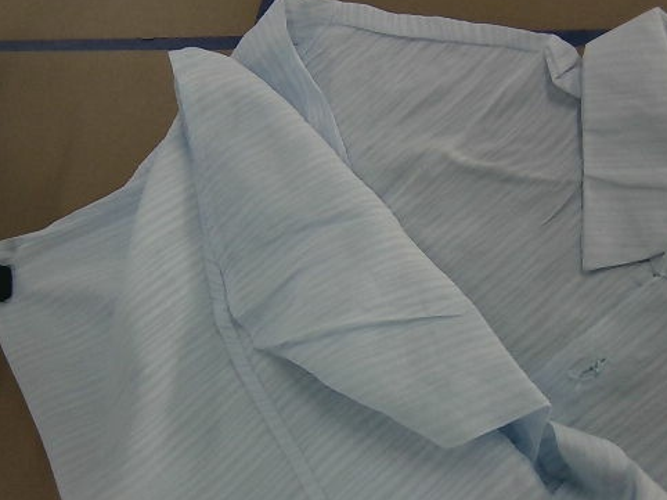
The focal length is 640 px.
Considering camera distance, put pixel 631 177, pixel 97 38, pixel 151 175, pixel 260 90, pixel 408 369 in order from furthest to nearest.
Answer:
pixel 97 38 → pixel 151 175 → pixel 260 90 → pixel 631 177 → pixel 408 369

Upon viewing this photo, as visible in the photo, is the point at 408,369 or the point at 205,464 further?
the point at 205,464

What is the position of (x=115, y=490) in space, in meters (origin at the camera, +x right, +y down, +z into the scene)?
(-0.112, 0.124, 0.323)

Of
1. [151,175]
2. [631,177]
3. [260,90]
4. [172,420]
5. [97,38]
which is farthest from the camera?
[97,38]

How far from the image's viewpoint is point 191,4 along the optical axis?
45.3 cm

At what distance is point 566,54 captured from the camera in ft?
1.076

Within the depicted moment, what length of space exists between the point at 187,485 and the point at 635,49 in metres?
0.303

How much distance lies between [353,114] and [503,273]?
12.6 cm

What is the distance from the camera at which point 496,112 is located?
0.335m

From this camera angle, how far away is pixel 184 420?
0.321 m

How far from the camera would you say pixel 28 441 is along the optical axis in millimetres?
391

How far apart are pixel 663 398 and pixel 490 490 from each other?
85mm

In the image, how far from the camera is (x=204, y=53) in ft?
1.221

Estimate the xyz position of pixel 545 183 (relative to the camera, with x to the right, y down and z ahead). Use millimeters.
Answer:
(104, -32, 314)

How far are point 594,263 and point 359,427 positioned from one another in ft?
0.431

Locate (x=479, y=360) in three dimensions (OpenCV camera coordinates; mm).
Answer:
(60, 46, 262)

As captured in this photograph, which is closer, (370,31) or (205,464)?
(205,464)

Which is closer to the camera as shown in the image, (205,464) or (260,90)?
(205,464)

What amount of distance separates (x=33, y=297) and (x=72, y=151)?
115 mm

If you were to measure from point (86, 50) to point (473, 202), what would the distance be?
1.052 feet

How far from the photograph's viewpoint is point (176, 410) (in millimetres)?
324

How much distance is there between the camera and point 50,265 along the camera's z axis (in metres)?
0.399

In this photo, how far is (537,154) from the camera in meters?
0.320
